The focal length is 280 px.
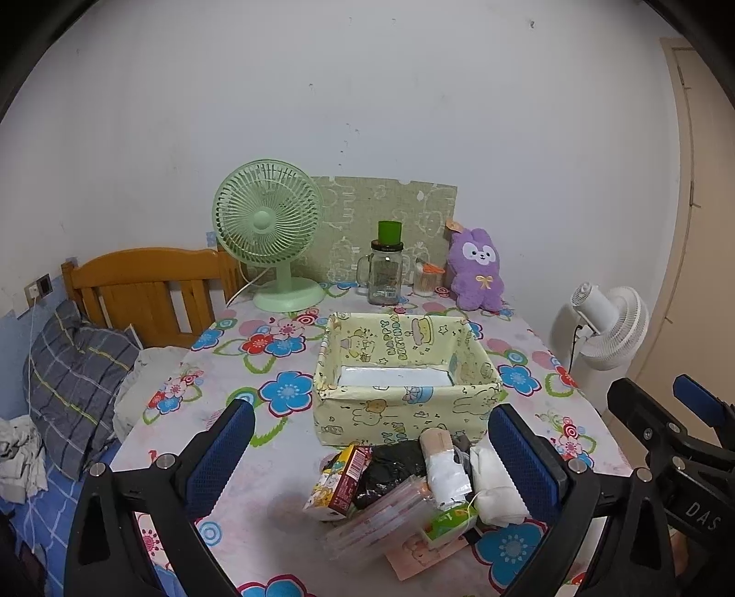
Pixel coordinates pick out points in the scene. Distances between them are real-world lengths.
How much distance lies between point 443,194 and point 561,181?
0.391 m

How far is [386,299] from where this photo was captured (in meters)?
0.632

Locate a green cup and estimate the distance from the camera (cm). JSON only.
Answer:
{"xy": [389, 232], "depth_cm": 58.1}

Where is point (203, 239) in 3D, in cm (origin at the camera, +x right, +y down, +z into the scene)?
(-47.6, -23.3, 68.4)

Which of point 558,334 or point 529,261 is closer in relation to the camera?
point 529,261

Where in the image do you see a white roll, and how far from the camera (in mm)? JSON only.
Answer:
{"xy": [499, 490], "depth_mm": 209}

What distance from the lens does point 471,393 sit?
0.263 meters

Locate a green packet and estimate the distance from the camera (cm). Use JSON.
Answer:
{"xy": [453, 524], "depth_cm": 19.2}

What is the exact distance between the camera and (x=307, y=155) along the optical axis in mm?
605

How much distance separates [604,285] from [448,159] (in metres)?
0.748

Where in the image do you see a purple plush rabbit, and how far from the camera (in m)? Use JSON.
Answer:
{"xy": [475, 271], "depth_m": 0.630}

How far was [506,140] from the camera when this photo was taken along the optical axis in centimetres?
58.0

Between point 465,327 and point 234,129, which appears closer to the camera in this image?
point 465,327

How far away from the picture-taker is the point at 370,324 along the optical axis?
390 mm

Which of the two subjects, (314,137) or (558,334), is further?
(558,334)

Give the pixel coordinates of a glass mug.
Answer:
(384,278)

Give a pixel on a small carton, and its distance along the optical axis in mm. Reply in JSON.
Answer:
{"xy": [342, 480], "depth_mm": 220}

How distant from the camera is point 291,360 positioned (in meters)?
0.450

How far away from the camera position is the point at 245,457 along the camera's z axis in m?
0.279

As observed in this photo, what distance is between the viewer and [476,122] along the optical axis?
561 millimetres

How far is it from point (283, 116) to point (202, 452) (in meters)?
0.750

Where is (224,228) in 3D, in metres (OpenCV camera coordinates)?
(-0.282, -0.179, 0.476)

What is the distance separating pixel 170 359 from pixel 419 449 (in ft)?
1.899
